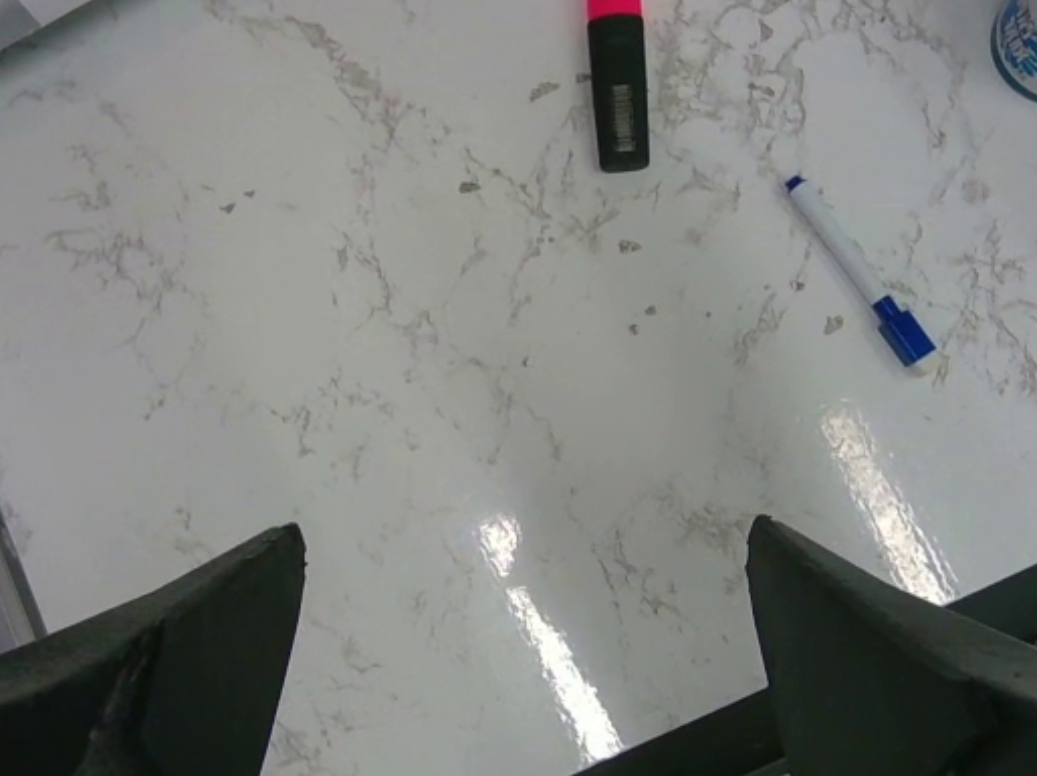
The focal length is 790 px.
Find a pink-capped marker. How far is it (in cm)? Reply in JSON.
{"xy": [614, 7], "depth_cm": 37.9}
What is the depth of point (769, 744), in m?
0.370
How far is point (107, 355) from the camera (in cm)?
40.7
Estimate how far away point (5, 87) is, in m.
0.423
